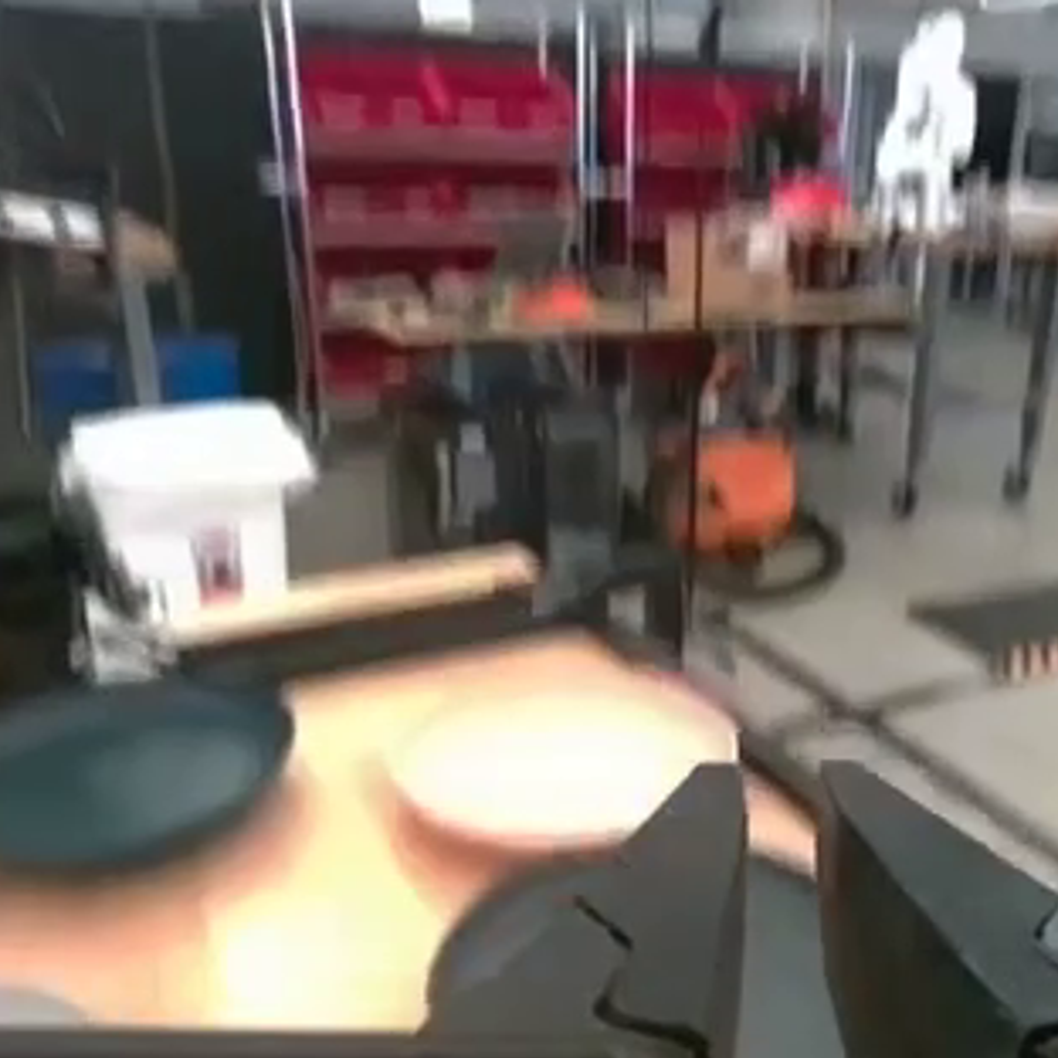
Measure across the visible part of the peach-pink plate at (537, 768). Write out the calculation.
Real span ≈ 18.9 cm
Opposite edges: (396, 786), (733, 748)
Span in the image = √((733 − 396)² + (786 − 748)²) = 339 px
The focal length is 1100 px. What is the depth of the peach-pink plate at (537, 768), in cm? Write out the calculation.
Distance from the camera = focal length × real span / span in the image = 1100 × 18.9 / 339 = 61.3 cm
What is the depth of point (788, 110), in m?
3.928
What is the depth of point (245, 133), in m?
3.535
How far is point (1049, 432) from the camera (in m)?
4.843
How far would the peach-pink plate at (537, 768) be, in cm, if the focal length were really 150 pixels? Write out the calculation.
Distance from the camera = focal length × real span / span in the image = 150 × 18.9 / 339 = 8.4 cm
